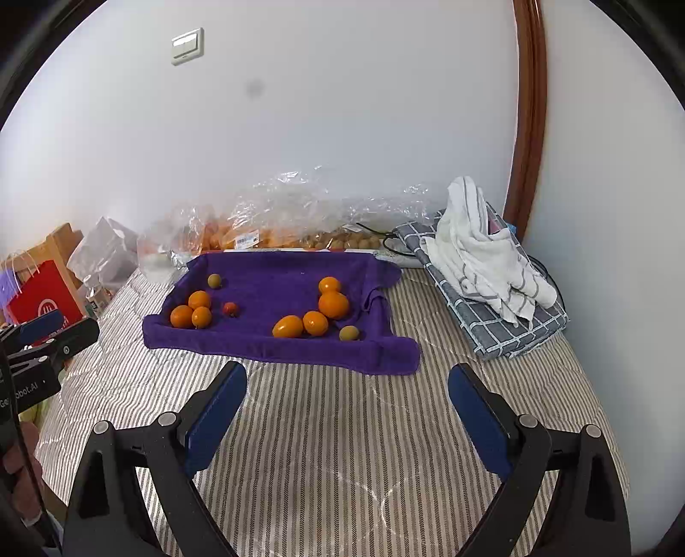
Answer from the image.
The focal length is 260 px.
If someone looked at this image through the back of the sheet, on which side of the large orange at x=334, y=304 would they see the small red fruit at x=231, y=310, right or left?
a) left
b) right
b)
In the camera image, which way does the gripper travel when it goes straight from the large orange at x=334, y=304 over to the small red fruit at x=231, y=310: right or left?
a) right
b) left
b)
